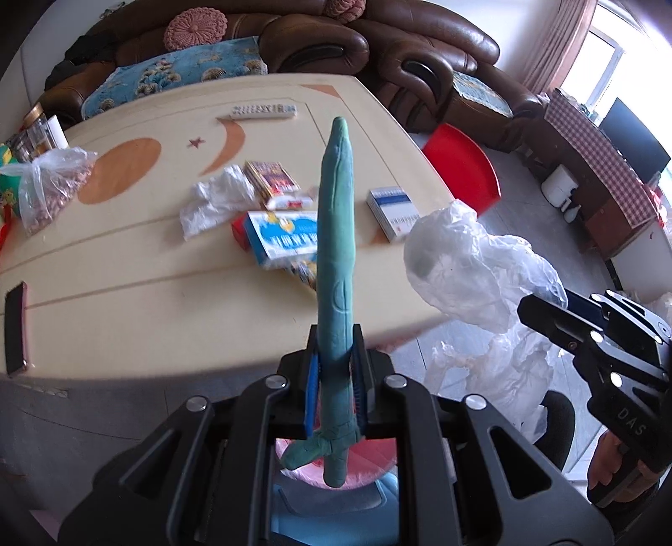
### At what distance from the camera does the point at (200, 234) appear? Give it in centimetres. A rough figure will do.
31 centimetres

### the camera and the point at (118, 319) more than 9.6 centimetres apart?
yes

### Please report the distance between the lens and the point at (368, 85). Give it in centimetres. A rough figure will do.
116 centimetres

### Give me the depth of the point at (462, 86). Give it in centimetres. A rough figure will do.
114 centimetres

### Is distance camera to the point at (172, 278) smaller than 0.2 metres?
no

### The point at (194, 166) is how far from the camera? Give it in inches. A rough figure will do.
15 inches

